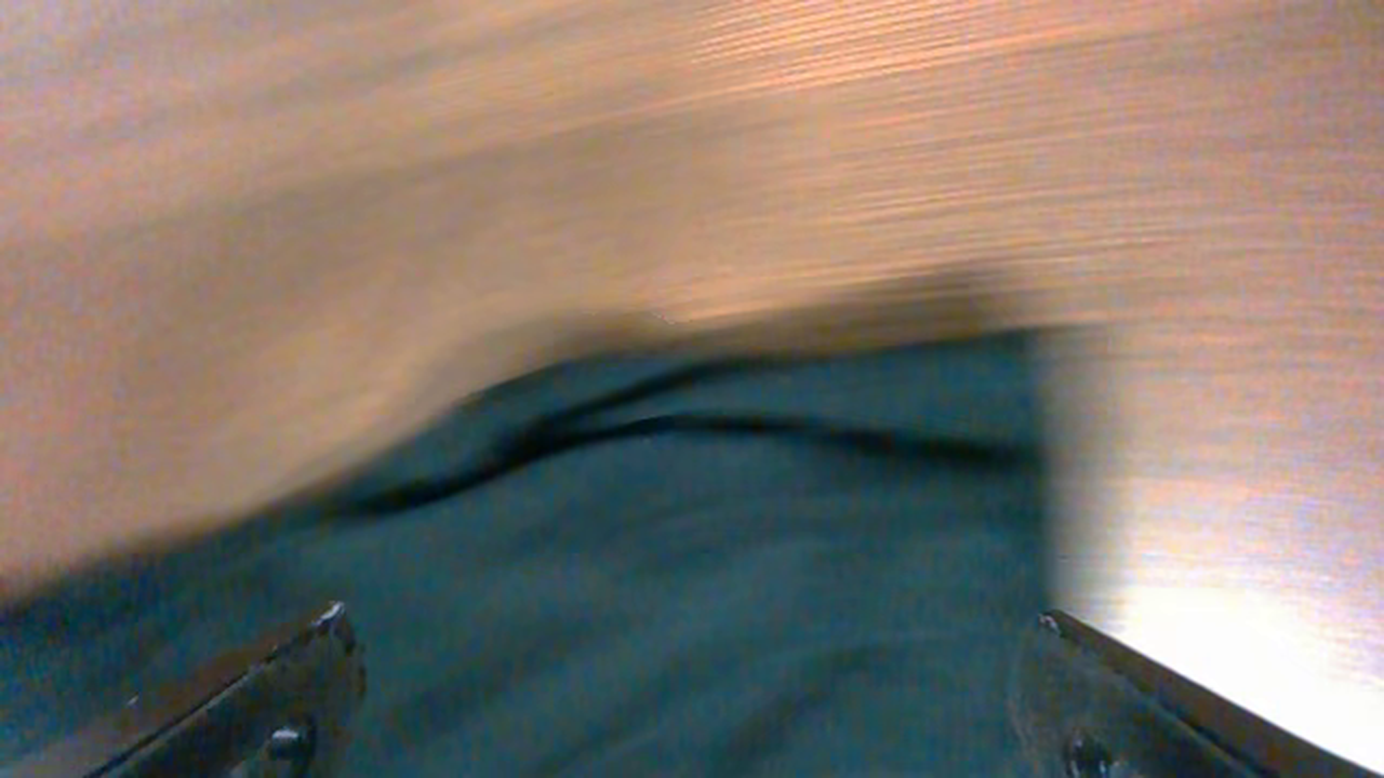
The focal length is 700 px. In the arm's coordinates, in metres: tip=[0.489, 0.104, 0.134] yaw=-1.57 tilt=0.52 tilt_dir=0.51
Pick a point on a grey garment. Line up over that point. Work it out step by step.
Grey garment: at (684, 565)
Going straight down, the gripper lands at: (803, 499)
Error right in the picture ≈ -0.041 m
Error up in the picture ≈ -0.025 m
Picture right, in the arm's axes = (cos(yaw), sin(yaw)) = (cos(-1.57), sin(-1.57)) = (0.001, -1.000)
Picture up, in the arm's axes = (-sin(yaw), cos(yaw)) = (1.000, 0.001)
Move = error right × picture right + error up × picture up = -0.041 × (0.001, -1.000) + (-0.025) × (1.000, 0.001) = (-0.025, 0.041) m
Goal = tip + move = (0.489, 0.104) + (-0.025, 0.041) = (0.464, 0.145) m
Length of the move = √((-0.025)² + 0.041²) = 0.048 m
Lined up before moving (within 0.02 m)? 0.048 ≥ 0.02, so no
